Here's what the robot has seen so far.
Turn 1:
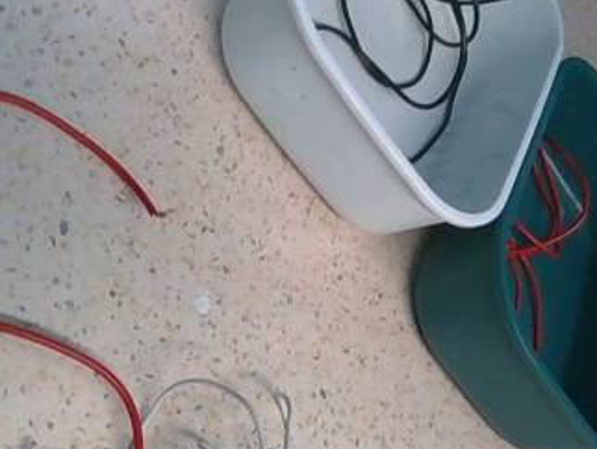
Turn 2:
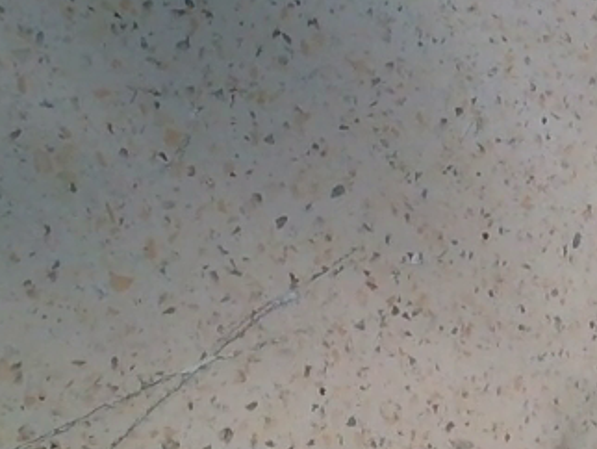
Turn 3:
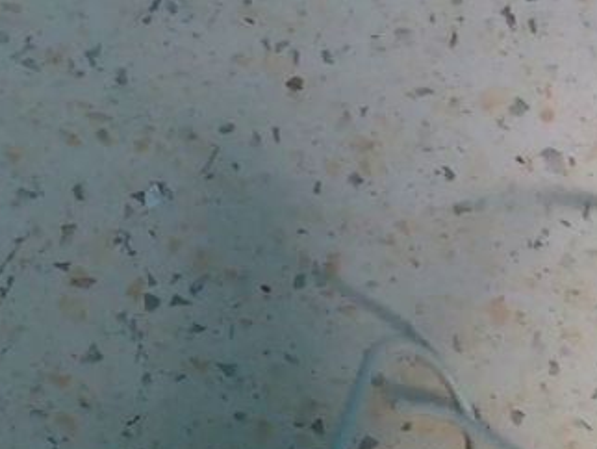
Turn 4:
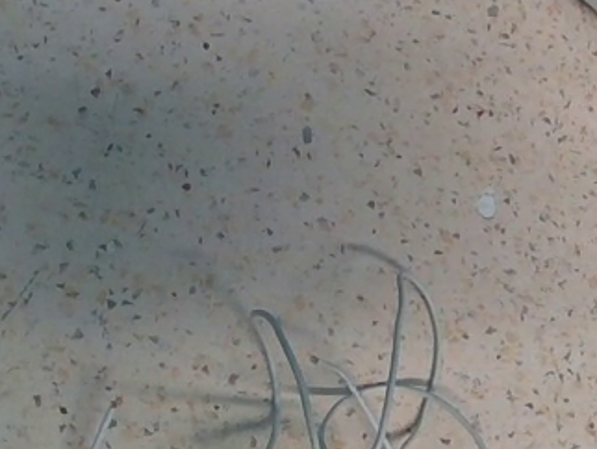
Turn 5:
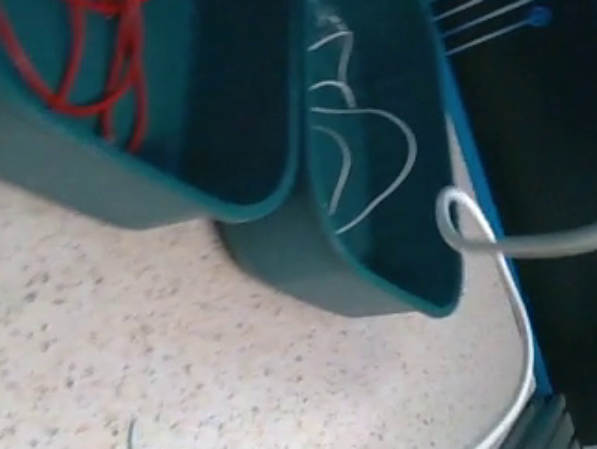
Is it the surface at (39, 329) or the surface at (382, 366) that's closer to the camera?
surface at (39, 329)

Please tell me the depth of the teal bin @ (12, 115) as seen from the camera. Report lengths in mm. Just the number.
206

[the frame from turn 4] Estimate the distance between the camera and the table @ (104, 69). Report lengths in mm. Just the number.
216

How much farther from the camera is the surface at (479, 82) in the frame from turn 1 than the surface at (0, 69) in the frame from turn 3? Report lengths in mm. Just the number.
349

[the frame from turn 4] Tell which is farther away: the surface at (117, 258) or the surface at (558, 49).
surface at (558, 49)

